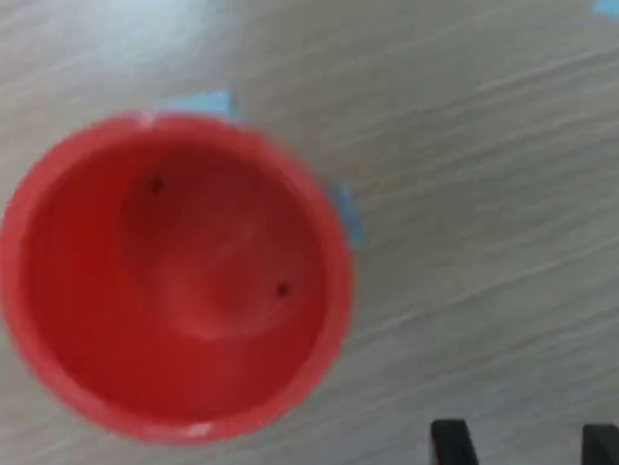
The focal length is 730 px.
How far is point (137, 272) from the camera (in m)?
0.264
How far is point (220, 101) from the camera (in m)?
0.263
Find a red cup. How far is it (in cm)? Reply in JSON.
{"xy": [175, 264], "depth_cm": 26.7}
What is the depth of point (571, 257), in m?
0.276
